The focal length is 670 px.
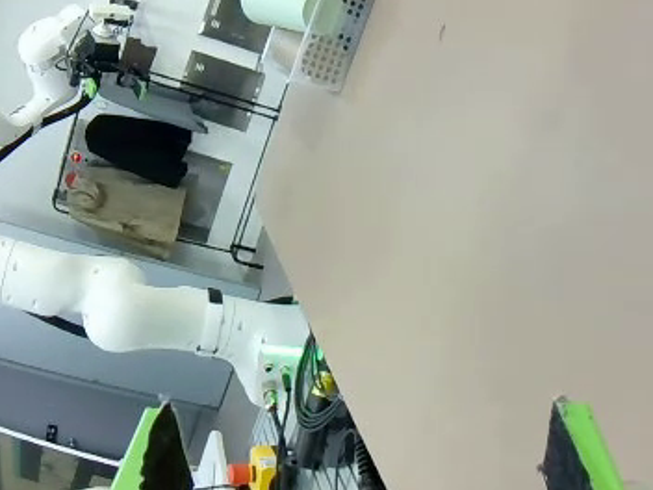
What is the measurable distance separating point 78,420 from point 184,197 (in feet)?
6.830

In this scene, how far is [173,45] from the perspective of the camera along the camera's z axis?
3.991 m

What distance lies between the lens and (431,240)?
55.0 cm

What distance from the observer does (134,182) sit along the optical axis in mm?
4115

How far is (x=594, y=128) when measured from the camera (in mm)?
384

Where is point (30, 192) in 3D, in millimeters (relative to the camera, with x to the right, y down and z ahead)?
(-1941, -332, 4132)

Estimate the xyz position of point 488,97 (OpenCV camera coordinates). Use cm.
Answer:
(12.8, -11.6, 51.5)

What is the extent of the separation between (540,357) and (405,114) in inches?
13.67

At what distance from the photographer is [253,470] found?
1.090 metres

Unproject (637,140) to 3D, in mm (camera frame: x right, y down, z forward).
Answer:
(172, -58, 345)

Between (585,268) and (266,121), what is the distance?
4.019 meters

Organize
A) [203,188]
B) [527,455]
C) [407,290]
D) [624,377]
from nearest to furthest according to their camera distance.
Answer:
[624,377] < [527,455] < [407,290] < [203,188]

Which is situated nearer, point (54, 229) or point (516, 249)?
point (516, 249)

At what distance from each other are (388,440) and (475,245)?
17.5 centimetres

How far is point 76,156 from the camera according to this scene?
13.416 ft

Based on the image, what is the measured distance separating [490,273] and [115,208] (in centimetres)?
392.0

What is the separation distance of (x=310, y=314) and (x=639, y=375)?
1.657 feet

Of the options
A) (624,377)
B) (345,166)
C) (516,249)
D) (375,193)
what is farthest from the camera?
(345,166)

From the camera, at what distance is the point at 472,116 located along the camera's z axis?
0.537 metres

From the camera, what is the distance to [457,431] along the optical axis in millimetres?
445

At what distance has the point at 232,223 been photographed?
4490mm

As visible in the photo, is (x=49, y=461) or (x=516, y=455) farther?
(x=49, y=461)

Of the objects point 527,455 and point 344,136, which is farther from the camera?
point 344,136
